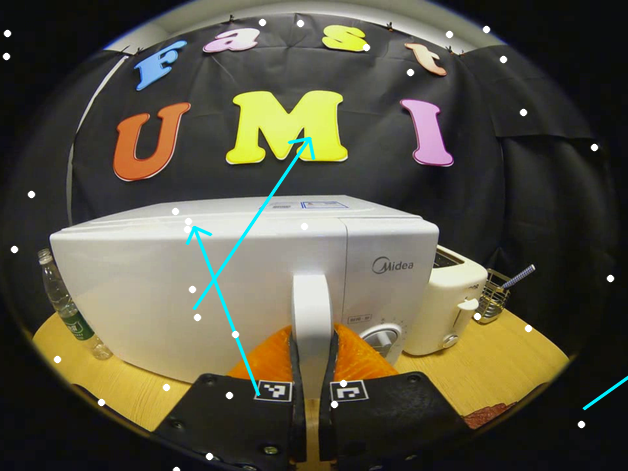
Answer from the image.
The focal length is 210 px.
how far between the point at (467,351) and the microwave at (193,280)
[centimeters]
37.6 cm
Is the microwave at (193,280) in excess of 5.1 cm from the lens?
yep
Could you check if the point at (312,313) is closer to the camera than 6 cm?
nope
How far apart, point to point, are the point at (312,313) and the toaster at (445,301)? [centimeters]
17.8 cm
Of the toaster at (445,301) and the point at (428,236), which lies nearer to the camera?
the point at (428,236)
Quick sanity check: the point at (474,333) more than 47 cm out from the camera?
nope
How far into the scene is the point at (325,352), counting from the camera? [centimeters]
10.1 cm
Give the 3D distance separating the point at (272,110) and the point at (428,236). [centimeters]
59.2 cm
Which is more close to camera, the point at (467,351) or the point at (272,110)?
the point at (467,351)
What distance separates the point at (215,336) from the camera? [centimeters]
13.0 cm
